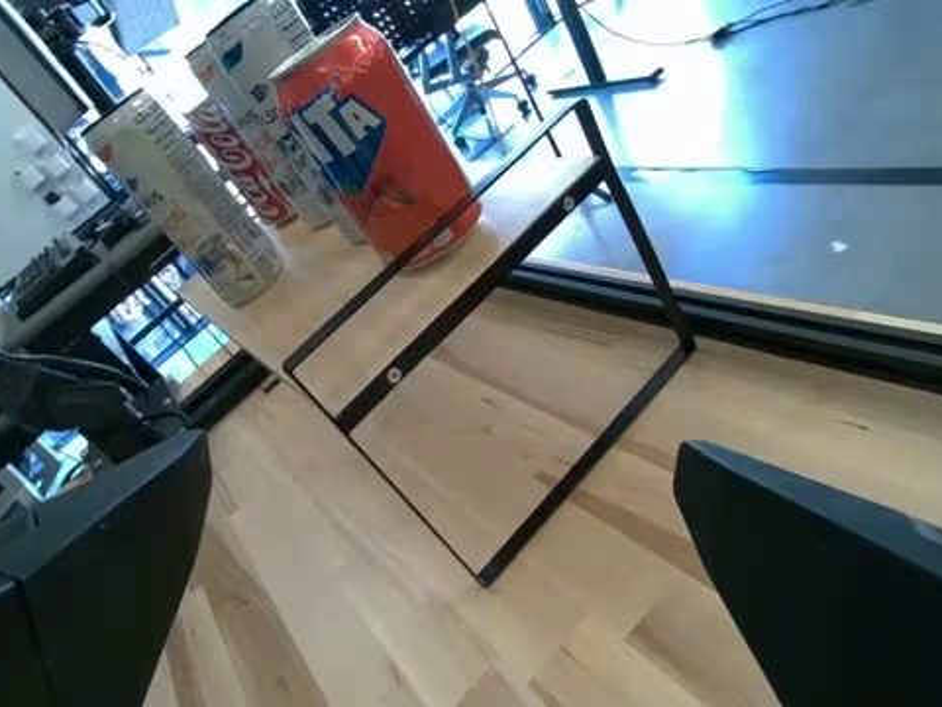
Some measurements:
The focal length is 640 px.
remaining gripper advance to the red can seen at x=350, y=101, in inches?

8.7 in

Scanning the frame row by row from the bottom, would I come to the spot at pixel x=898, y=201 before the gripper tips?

no

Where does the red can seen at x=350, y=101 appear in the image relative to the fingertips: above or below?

above

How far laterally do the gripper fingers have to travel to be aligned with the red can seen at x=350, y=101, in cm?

left by 3.3 cm

